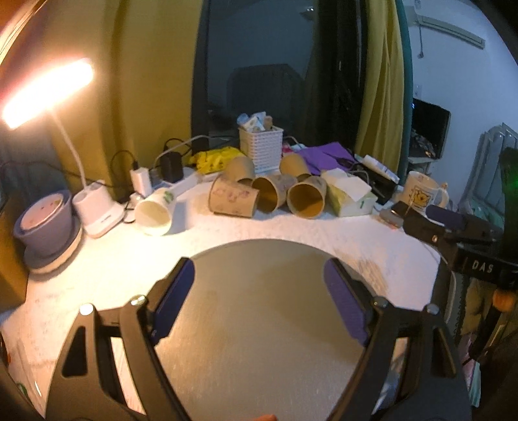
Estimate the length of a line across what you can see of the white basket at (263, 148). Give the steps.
Actual size: about 11.4 cm
Opposite edges: (241, 150), (281, 148)
Size in the image = sqrt((281 - 241)^2 + (150 - 148)^2) = 40 px
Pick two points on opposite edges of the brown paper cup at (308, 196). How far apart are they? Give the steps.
Actual size: about 7.2 cm
Opposite edges: (287, 194), (324, 198)
Size in the image = sqrt((324 - 287)^2 + (198 - 194)^2) = 37 px
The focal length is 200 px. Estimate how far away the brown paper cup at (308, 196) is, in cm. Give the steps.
Depth = focal length * actual size / size in the image = 200 * 7.2 / 37 = 38.9 cm
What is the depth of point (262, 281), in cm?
25.4
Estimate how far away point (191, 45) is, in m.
0.310
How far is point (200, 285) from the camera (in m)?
0.244
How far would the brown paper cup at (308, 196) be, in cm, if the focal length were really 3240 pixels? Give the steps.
Depth = focal length * actual size / size in the image = 3240 * 7.2 / 37 = 630.5 cm
